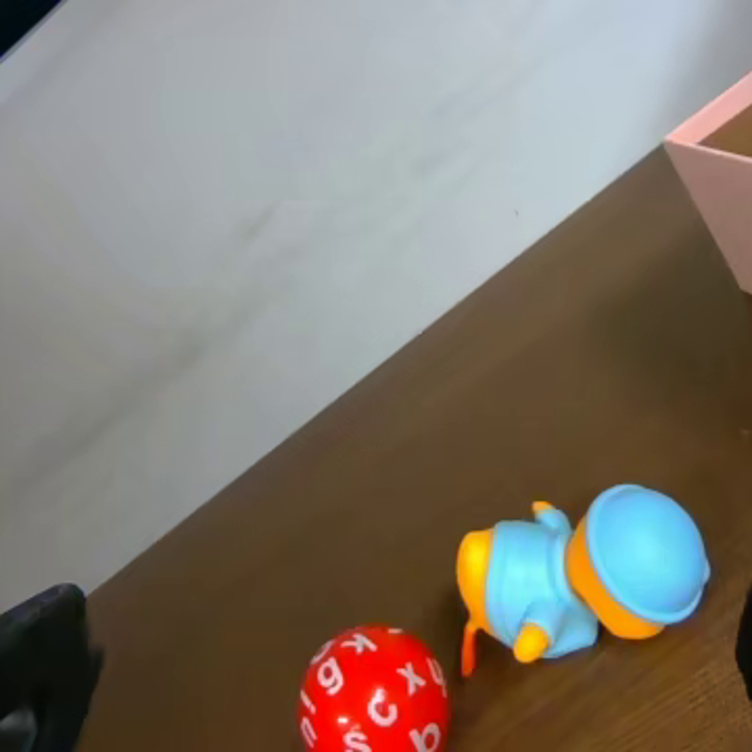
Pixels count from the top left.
Q: what's the in-plane offset to the red ball from the tool tip's line
a. 2 centimeters to the left; 15 centimeters up b. 2 centimeters to the left; 15 centimeters down
A: b
Q: How far does the blue-orange duck toy sit to either side of the jaws?
a. 5 centimeters to the left b. 5 centimeters to the right
A: b
Q: gripper pushed 7.7 centimeters where it points... still short of the red ball?
a. No b. Yes
A: b
